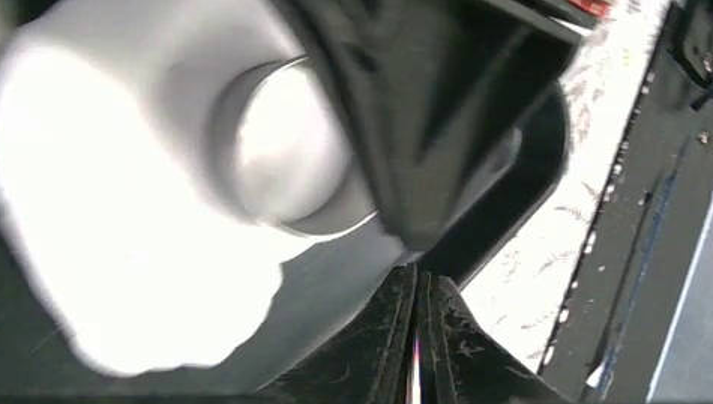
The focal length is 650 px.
Input: Between the spot at (38, 320) and the spot at (641, 93), what's the distance?
(A) 360mm
(B) 962mm
(C) 220mm
(D) 589mm
Output: A
Input: Checking: how far is the spot at (6, 135) from my camera right now?
(A) 129mm
(B) 211mm
Output: B
Input: Note to self: check how much farther the spot at (512, 152) is from the camera than the spot at (21, 218).
(A) 234mm
(B) 65mm
(C) 443mm
(D) 124mm
Output: D
Input: Find which of the spot at (641, 93) and the spot at (38, 320) lies farther from the camera.
(A) the spot at (641, 93)
(B) the spot at (38, 320)
Output: A
Input: depth from camera for the spot at (551, 364)
(A) 1795mm
(B) 381mm
(C) 176mm
(D) 827mm
Output: B
Input: Tell me how far into the scene the spot at (215, 373) sits, measured from the camera.
(A) 267mm
(B) 124mm
(C) 573mm
Output: A
